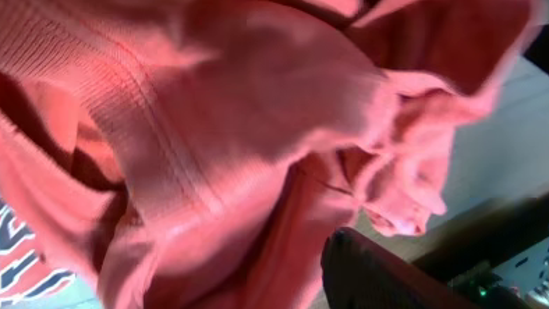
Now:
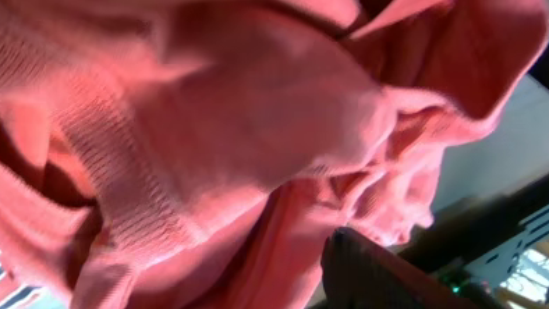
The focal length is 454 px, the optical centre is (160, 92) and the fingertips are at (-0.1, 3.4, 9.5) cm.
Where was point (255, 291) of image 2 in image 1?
[273, 276]
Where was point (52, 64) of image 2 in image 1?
[81, 49]
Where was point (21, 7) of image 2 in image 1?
out of view
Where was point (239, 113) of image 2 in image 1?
[249, 95]
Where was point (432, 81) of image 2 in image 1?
[432, 65]
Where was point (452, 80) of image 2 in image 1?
[450, 63]
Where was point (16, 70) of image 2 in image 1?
[50, 53]
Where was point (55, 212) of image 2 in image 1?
[83, 193]
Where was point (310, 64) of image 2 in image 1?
[314, 51]
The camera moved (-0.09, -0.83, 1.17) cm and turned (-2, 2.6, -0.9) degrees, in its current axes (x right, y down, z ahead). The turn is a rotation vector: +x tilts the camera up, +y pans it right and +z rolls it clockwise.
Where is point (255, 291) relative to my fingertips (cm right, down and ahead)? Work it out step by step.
Match in image 1: (273, 276)
Lens distortion: small
Corrected for the turn = (273, 276) rotated by (2, -2.6, 0.9) degrees = (247, 258)
Disparity in y = 258 − 291 = -33 px
Pixels from centre = 258 − 92 = 166 px
Depth = (focal length × move down − pixels from centre × move ahead) / disparity = (454 × (-0.83) − 166 × 1.17) / (-33) = (-376.82 − 194.22) / (-33) = -571.04 / (-33) = 17.3 cm
Right of the camera = (x − centre x) × depth / focal length = (255 − 160) × 17.3 / 454 = 3.6 cm
Down from the camera = (y − centre y) × depth / focal length = (291 − 92) × 17.3 / 454 = 7.6 cm
Offset = (right, down, depth) − fingertips = (3.6, 7.6, 17.3) − (-0.1, 3.4, 9.5) = (3.7, 4.2, 7.8) cm
Between the fingers? no
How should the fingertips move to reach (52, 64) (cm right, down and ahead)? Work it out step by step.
Match in image 1: (81, 49)
Lens distortion: small
Corrected for the turn = (81, 49) rotated by (2, -2.6, 0.9) degrees = (60, 31)
Disparity in y = 31 − 64 = -33 px
Pixels from centre = 31 − 92 = -61 px
Depth = (focal length × move down − pixels from centre × move ahead) / disparity = (454 × (-0.83) − (-61) × 1.17) / (-33) = (-376.82 − (-71.37)) / (-33) = -305.45 / (-33) = 9.3 cm
Right of the camera = (x − centre x) × depth / focal length = (52 − 160) × 9.3 / 454 = -2.2 cm
Down from the camera = (y − centre y) × depth / focal length = (64 − 92) × 9.3 / 454 = -0.6 cm
Offset = (right, down, depth) − fingertips = (-2.2, -0.6, 9.3) − (-0.1, 3.4, 9.5) = (-2.1, -4.0, -0.2) cm
Between the fingers? no
